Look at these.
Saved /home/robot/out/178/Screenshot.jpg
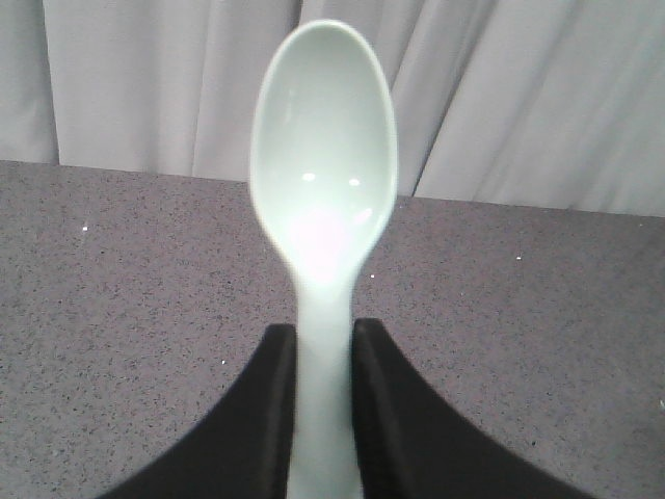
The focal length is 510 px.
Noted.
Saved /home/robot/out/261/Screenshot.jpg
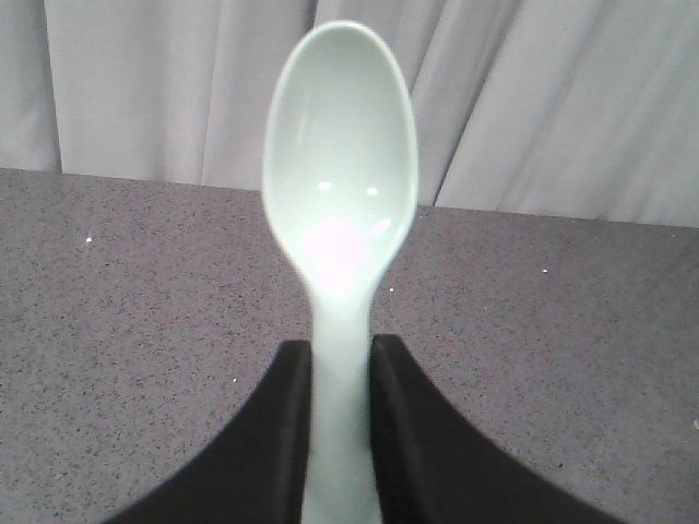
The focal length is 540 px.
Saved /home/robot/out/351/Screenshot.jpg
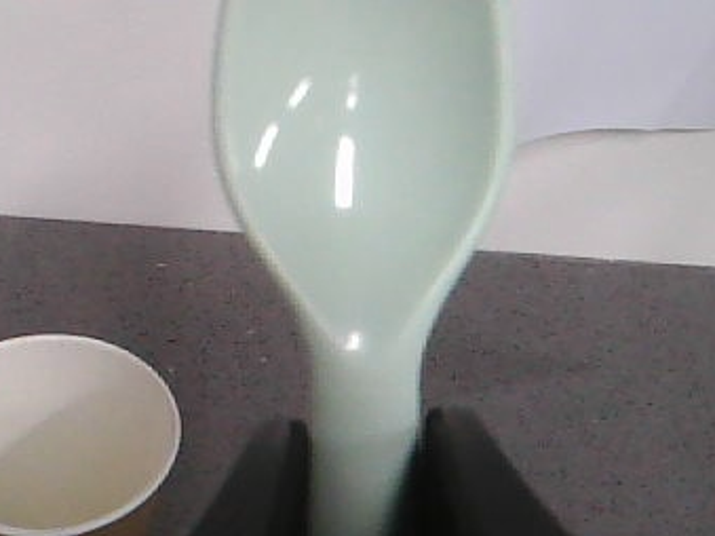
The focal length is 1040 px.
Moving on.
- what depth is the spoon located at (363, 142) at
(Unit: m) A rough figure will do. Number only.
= 0.13
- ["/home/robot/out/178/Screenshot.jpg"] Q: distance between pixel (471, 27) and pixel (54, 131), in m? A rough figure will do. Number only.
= 0.53
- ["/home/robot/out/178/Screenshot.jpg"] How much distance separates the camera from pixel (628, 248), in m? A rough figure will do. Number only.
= 0.79
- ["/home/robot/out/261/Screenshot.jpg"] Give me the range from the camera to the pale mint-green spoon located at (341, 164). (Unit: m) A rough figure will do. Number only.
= 0.14
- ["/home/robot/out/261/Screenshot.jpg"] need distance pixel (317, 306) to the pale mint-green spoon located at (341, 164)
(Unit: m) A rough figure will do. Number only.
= 0.04
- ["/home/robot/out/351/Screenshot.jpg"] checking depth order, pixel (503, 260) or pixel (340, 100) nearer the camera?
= pixel (340, 100)
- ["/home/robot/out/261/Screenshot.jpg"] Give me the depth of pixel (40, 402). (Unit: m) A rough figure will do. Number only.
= 0.44
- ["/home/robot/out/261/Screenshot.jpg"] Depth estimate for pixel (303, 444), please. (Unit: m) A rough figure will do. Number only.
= 0.09
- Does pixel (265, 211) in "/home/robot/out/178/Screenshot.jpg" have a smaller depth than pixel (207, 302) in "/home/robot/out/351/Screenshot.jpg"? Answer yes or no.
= Yes.
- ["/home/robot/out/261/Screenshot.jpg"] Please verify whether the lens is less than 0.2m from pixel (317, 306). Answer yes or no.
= Yes.
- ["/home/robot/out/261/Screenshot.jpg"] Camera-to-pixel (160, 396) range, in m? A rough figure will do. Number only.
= 0.46
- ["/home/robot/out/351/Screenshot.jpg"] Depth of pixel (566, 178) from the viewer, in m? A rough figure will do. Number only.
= 0.67
